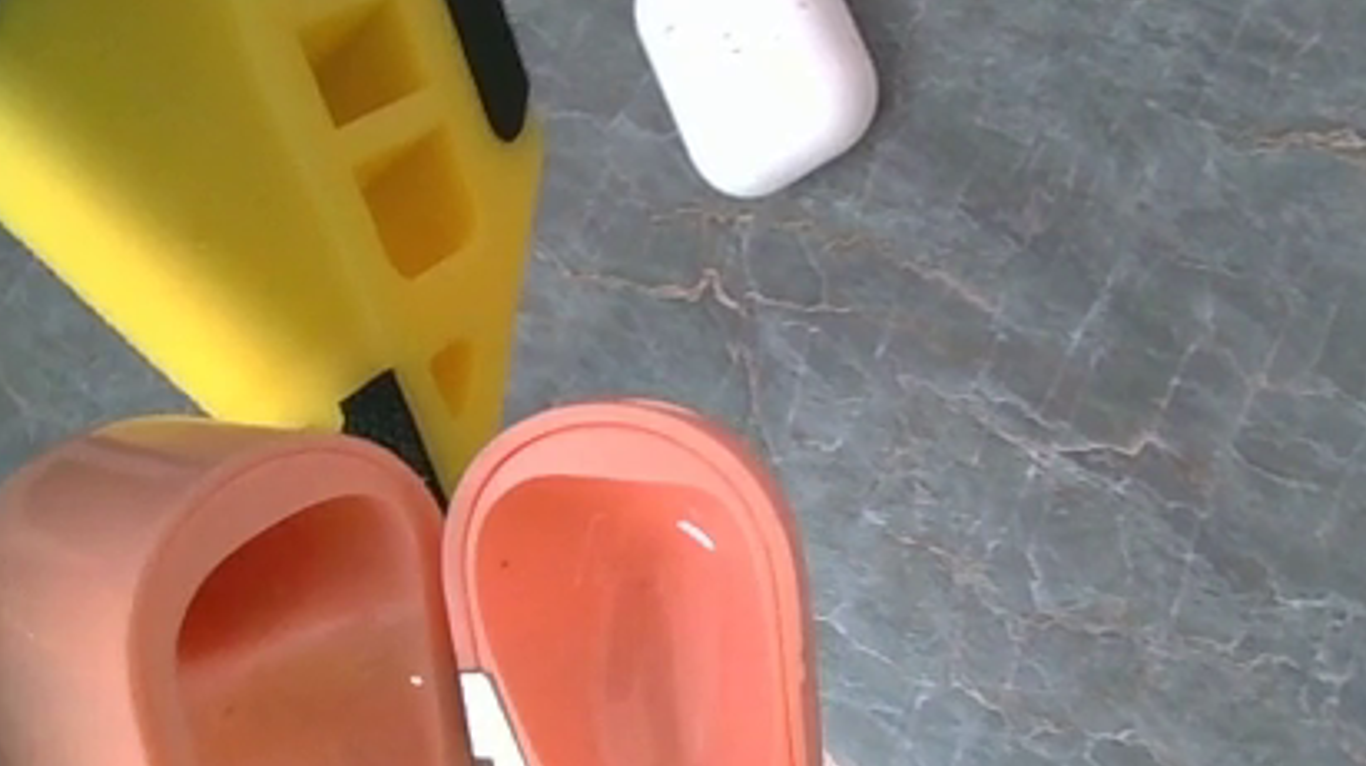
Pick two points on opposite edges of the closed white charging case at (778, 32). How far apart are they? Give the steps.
Real span: about 4.4 cm
Endpoints: (660, 87), (847, 1)
Span in the image = sqrt((847 - 660)^2 + (87 - 1)^2) = 206 px
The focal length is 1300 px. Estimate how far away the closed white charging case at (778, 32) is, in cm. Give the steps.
Depth = focal length * real span / span in the image = 1300 * 4.4 / 206 = 27.8 cm
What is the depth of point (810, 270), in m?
0.29
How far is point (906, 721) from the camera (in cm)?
28.1
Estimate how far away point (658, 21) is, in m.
0.28
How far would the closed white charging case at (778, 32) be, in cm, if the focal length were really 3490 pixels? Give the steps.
Depth = focal length * real span / span in the image = 3490 * 4.4 / 206 = 74.5 cm
